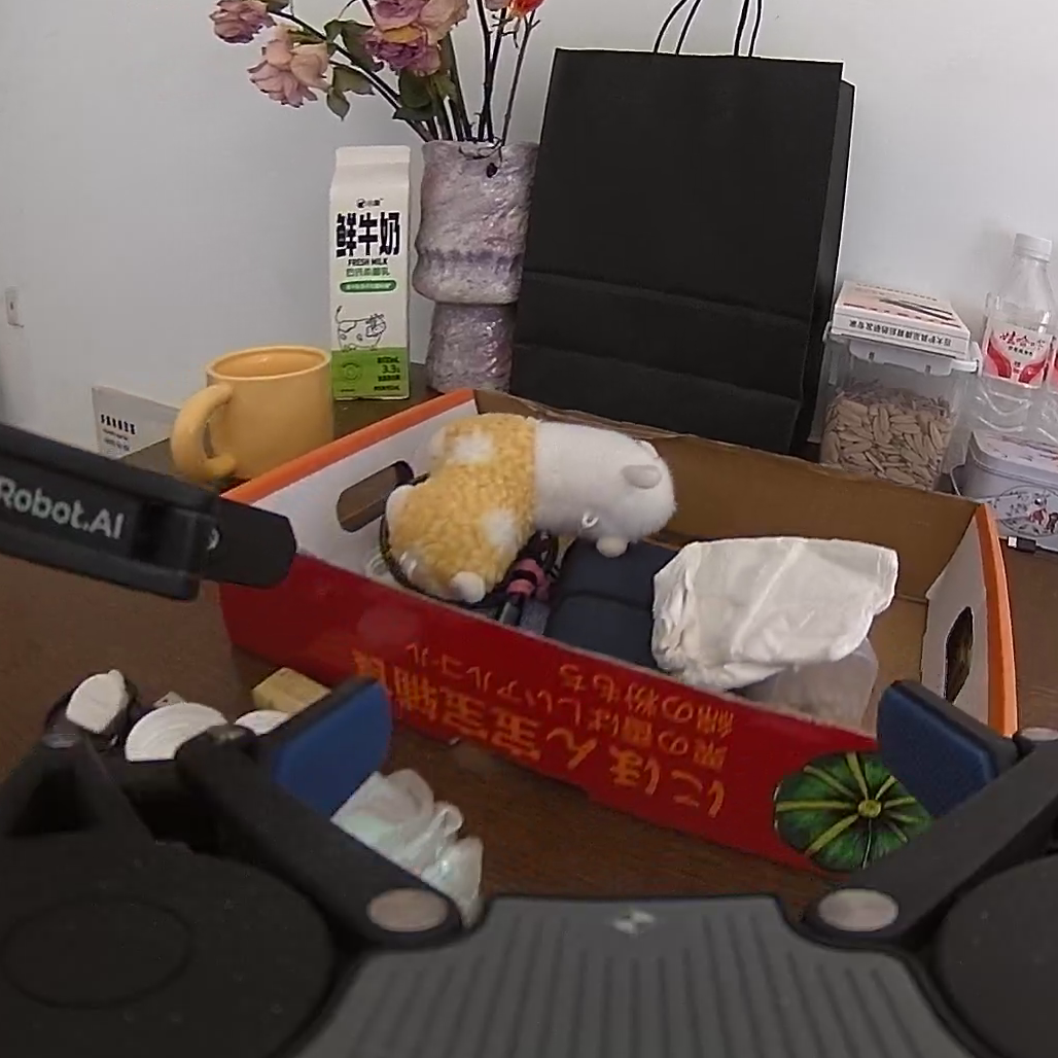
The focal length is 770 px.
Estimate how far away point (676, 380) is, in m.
0.611
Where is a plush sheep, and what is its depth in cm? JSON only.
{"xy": [506, 474], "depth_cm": 34.6}
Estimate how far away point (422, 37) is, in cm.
50.0
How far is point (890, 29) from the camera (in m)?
0.543
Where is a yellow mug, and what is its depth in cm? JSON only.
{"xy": [266, 400], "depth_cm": 46.9}
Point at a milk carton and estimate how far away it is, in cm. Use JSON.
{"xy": [375, 177], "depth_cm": 60.5}
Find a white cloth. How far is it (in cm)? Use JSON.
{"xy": [740, 609], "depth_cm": 27.8}
